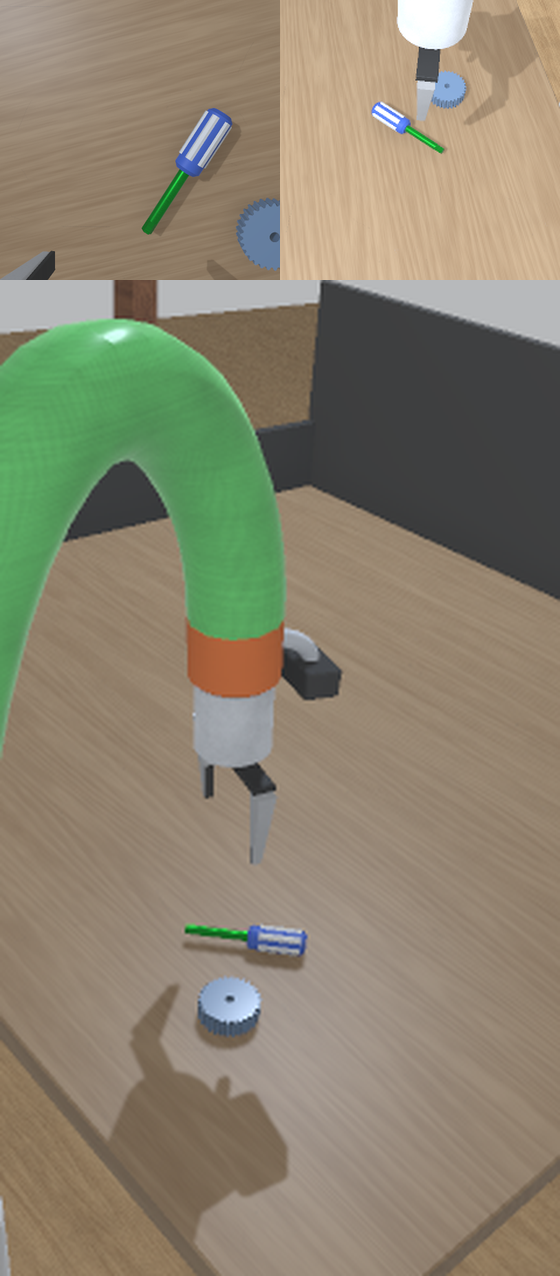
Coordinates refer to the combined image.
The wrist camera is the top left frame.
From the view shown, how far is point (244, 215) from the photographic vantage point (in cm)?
24.7

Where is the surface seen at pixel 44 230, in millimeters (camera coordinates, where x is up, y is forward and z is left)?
(-73, 268, 76)

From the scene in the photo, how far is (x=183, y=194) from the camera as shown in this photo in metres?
0.26

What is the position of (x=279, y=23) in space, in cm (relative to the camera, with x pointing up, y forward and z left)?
(8.9, 24.0, -10.7)

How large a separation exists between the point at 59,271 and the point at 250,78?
21.7 centimetres

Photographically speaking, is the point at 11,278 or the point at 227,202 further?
the point at 227,202

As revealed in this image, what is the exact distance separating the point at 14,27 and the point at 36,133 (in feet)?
0.27

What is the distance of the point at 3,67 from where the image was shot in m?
0.26

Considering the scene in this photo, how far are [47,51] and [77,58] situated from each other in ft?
0.08

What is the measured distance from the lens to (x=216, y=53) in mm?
246

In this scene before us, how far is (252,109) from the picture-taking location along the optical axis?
24.6 cm

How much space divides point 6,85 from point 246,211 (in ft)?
0.69

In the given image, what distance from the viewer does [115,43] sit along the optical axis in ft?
0.83

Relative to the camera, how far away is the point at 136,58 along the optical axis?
252 millimetres

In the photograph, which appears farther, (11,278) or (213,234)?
(213,234)

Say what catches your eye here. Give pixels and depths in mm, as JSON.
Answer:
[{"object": "gear", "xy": [279, 241], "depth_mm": 233}, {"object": "screwdriver", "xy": [192, 159], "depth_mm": 231}]

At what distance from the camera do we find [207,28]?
24.6 cm
